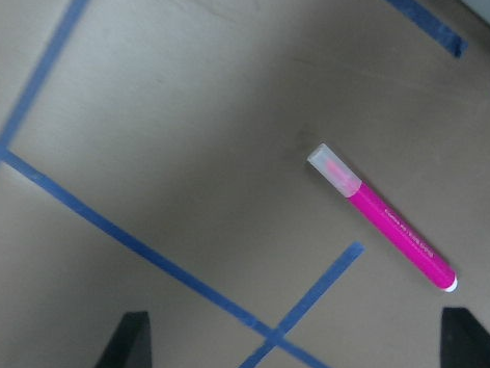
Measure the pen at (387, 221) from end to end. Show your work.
Actual size ≈ 13.7 cm
Endpoints: (314, 150), (455, 287)
Size in pixels = √((455 - 314)² + (287 - 150)²) = 197 px
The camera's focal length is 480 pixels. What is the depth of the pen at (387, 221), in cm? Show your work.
Distance = focal length × actual size / size in pixels = 480 × 13.7 / 197 = 33.4 cm
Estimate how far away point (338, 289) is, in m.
0.344
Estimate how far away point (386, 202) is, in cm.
32.0
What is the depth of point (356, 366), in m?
0.362
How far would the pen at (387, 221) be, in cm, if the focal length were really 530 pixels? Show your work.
Distance = focal length × actual size / size in pixels = 530 × 13.7 / 197 = 36.9 cm
